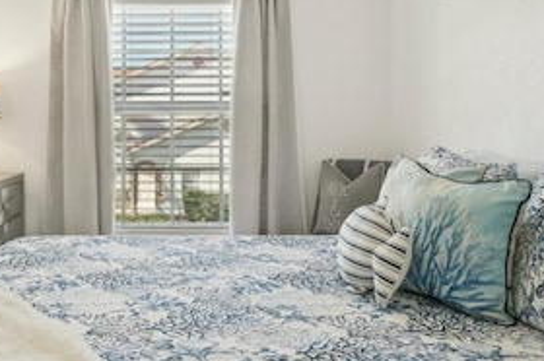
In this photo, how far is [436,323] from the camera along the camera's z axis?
1649 millimetres

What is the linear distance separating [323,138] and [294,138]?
0.82 ft

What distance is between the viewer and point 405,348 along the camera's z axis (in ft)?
4.81

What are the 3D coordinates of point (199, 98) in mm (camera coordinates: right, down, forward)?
(-500, -563, 3977)

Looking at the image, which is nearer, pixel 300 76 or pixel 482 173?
pixel 482 173

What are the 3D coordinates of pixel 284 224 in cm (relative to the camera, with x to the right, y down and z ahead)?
(6, 26, 386)

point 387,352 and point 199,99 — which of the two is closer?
point 387,352

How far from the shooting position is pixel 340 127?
4007 mm

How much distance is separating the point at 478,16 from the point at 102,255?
1.94m

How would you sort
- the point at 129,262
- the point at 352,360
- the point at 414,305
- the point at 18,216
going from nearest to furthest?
the point at 352,360 < the point at 414,305 < the point at 129,262 < the point at 18,216

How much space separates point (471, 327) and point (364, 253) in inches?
14.5

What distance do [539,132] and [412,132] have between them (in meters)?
1.34

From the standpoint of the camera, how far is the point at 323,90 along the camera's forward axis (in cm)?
397

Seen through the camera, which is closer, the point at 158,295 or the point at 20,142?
the point at 158,295

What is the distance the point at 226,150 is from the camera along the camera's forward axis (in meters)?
4.02

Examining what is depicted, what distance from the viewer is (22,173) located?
3718mm

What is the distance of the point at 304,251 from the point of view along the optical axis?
245cm

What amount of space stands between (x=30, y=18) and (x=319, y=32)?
1.91 metres

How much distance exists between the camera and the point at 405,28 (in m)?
3.70

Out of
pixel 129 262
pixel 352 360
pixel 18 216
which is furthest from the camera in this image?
pixel 18 216

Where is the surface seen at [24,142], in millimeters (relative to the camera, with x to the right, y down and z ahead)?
(-1634, -249, 3755)

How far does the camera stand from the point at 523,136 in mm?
2454

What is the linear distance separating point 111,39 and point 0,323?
2.65 meters
